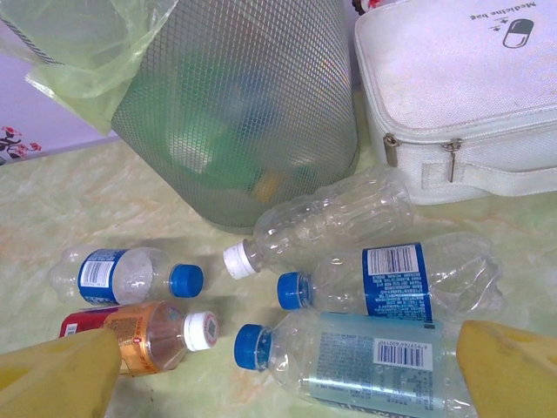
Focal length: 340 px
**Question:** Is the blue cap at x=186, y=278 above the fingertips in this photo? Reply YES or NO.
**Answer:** YES

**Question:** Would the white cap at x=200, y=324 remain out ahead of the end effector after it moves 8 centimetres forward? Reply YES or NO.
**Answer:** YES

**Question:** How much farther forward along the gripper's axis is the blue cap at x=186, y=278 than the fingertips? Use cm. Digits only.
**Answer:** 17.9

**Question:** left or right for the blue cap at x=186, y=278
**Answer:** left

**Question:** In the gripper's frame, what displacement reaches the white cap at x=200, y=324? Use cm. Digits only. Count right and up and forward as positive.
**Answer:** -6.5, -12.2, 13.5

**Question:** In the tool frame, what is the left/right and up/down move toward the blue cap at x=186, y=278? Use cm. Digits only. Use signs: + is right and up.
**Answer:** -8.6, -11.0

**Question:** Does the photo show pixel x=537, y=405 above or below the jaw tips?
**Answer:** below

